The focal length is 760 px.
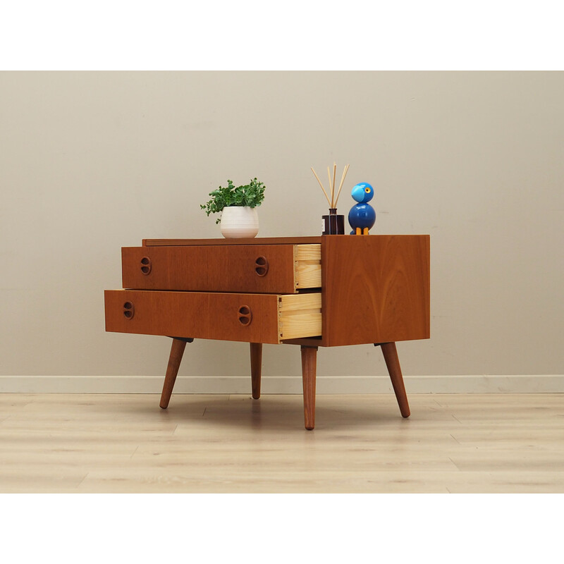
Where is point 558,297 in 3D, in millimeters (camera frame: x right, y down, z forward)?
(1009, 58, 2773)

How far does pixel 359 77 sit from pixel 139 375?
134 centimetres

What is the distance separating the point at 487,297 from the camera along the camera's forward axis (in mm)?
2762

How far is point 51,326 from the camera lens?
2.79 metres

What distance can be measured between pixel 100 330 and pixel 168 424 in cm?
68

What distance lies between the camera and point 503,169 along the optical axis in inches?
109

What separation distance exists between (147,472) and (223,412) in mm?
713

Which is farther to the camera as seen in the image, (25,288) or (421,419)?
(25,288)

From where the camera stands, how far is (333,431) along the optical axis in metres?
2.14

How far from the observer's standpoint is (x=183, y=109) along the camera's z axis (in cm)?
275

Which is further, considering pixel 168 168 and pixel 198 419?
pixel 168 168

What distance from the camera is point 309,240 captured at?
6.79 feet

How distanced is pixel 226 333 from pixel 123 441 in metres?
0.40

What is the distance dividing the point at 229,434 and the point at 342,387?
2.42ft

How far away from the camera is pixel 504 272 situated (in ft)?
9.07

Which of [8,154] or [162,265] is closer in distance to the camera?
[162,265]

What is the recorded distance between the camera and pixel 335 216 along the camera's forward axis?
7.27ft

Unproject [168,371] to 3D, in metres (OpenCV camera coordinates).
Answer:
(-0.37, 0.29, 2.48)

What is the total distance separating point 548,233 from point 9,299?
1.98m

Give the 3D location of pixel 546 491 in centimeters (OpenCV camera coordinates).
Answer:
(54, 43, 155)

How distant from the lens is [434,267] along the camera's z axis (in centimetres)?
275
